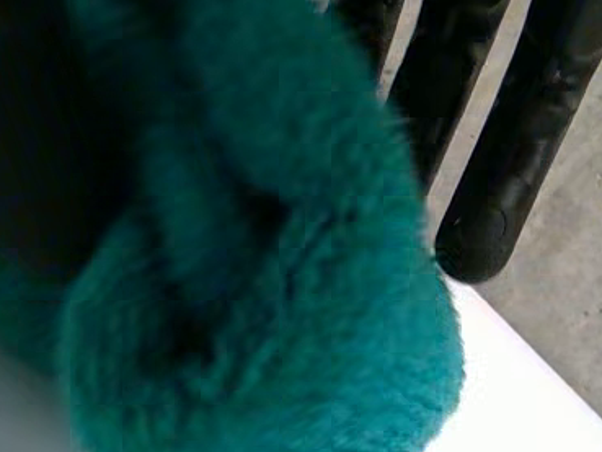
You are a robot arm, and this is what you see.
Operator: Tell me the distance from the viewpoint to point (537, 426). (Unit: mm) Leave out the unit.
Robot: 363
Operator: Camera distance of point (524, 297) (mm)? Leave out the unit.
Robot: 609
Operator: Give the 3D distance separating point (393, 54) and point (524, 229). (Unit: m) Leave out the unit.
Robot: 0.236
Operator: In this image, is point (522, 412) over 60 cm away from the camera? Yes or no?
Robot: no
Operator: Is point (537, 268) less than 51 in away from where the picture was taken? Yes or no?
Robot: yes
